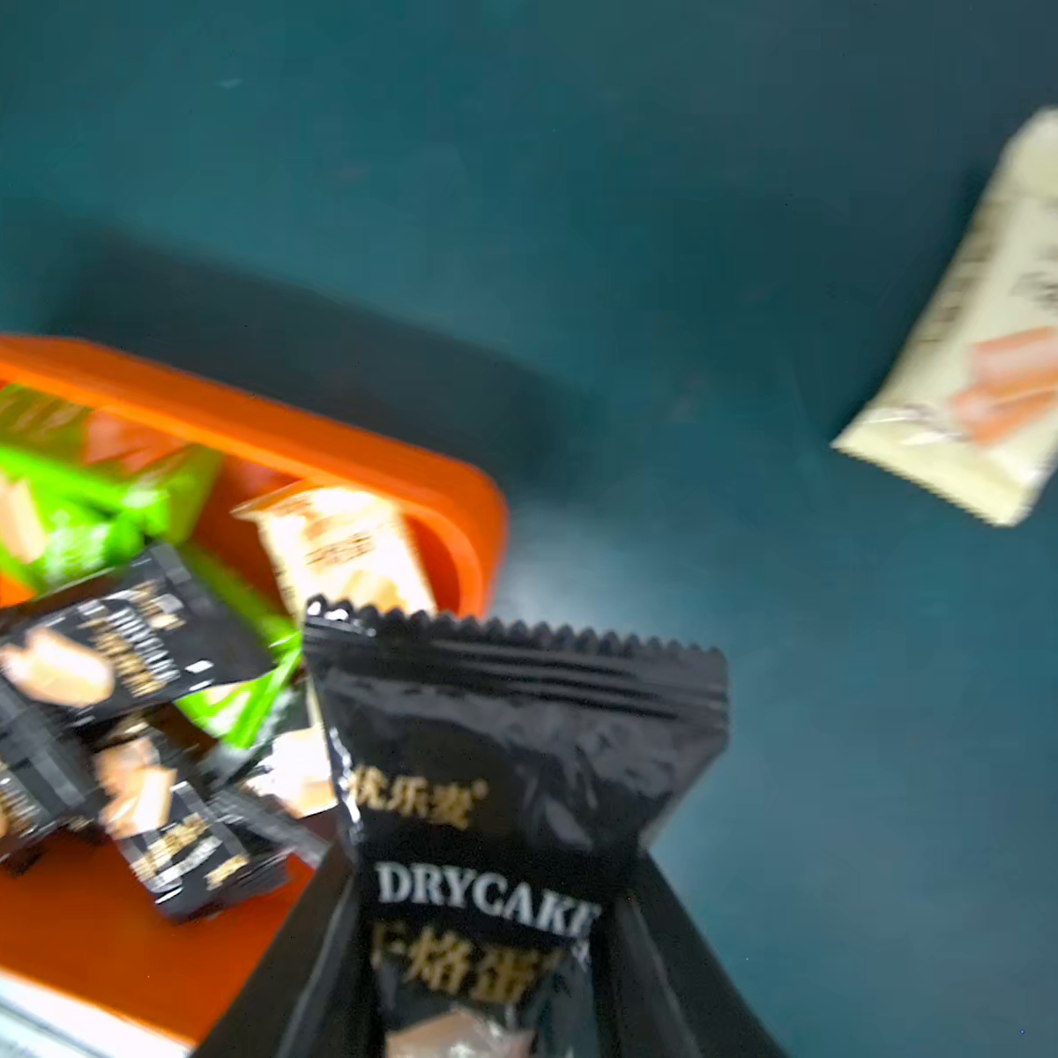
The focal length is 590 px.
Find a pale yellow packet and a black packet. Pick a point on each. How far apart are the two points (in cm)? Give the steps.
Pale yellow packet: at (333, 534), depth ≈ 18.7 cm
Black packet: at (128, 641), depth ≈ 18.1 cm
Offset in the image plane ≈ 6.9 cm
Depth offset = 18.7 − 18.1 = 0.6 cm
Distance = √(offset in the image plane² + depth offset²) = √(6.9² + 0.6²) = 6.9 cm
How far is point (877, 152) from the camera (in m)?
0.174
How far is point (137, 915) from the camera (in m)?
0.219
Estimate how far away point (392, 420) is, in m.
0.205
